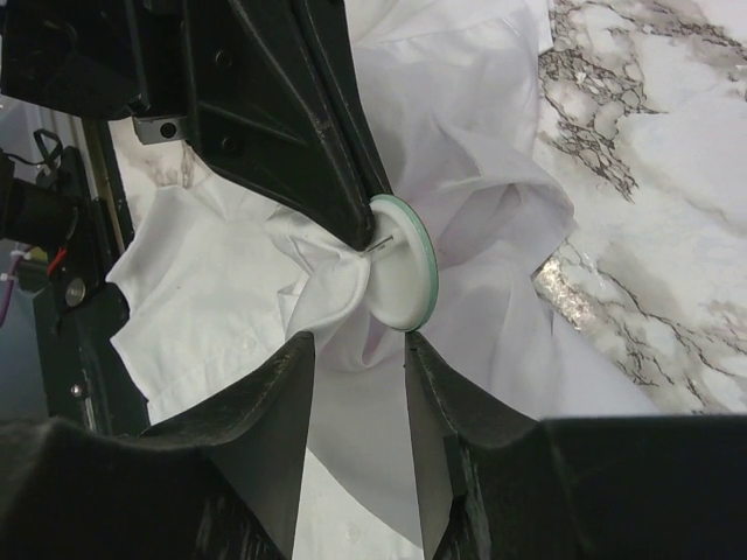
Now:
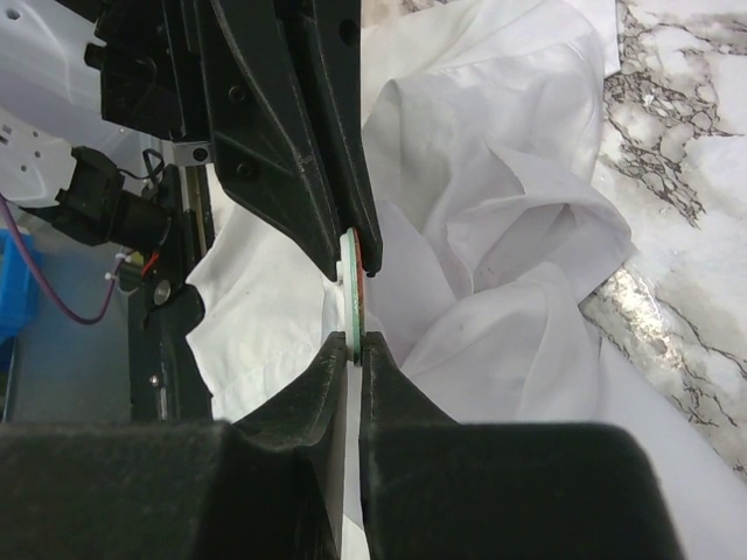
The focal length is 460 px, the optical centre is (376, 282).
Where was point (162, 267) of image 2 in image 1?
[72, 264]
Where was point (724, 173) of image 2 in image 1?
[652, 149]
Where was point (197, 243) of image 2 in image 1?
[112, 235]
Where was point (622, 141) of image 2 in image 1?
[559, 118]
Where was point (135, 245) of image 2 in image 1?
[37, 240]
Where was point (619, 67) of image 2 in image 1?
[552, 43]
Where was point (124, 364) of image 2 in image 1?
[36, 375]
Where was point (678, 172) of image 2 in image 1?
[612, 148]
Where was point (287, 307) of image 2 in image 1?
[225, 300]
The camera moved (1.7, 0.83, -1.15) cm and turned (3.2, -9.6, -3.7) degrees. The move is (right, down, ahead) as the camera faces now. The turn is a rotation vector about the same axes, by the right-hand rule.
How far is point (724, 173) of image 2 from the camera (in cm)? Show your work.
Match in image 1: (652, 149)
Lens distortion: small
Corrected for the turn = (652, 149) rotated by (-3.2, 9.6, 3.7) degrees = (773, 184)
Parallax in x = 773 − 724 = 49 px
Pixels from centre = 773 − 376 = 397 px
Depth = (focal length × move right − pixels from centre × move ahead) ÷ parallax = (460 × 1.7 − 397 × (-1.15)) ÷ 49 = (782 − (-456.55)) ÷ 49 = 1238.55 ÷ 49 = 25.3 cm
